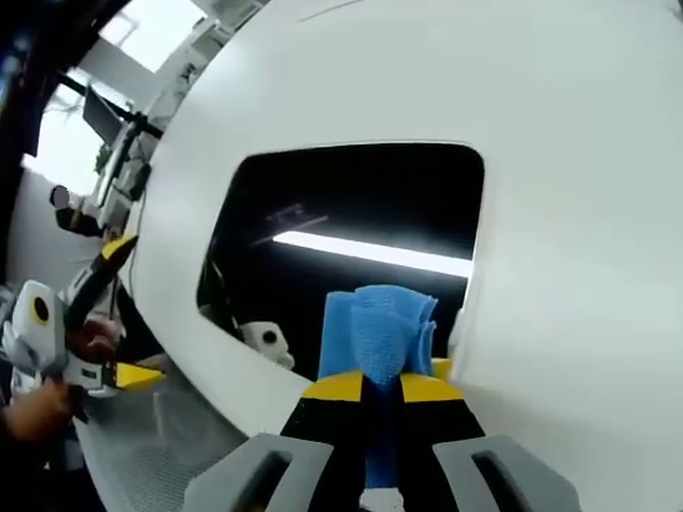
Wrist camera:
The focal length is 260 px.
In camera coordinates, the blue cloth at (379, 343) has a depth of 104 mm.
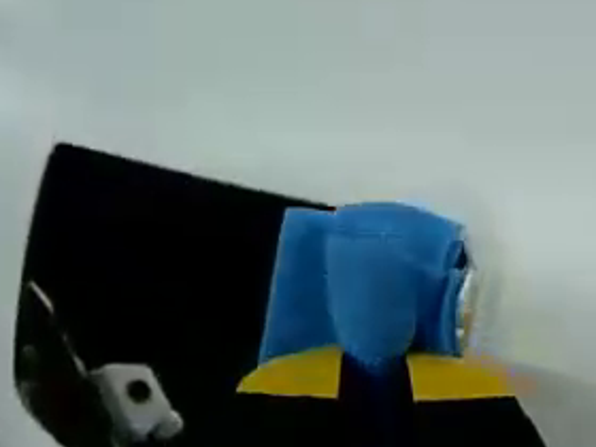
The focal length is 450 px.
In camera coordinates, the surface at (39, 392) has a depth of 216 mm.
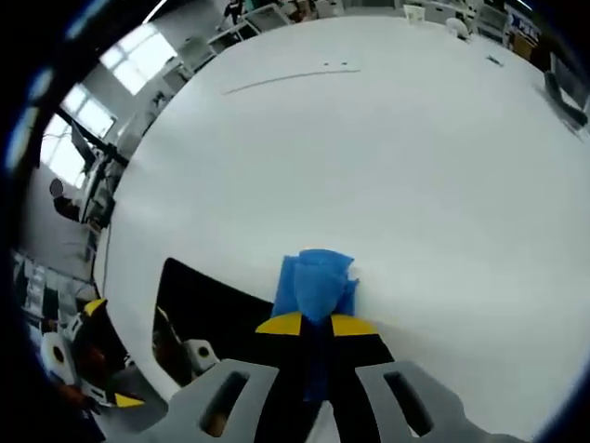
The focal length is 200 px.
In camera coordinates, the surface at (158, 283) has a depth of 218 mm.
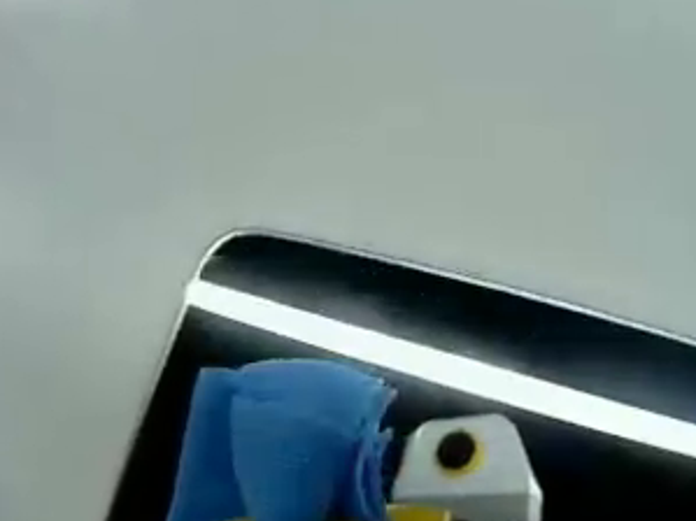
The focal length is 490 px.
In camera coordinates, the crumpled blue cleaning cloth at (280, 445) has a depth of 103 mm.
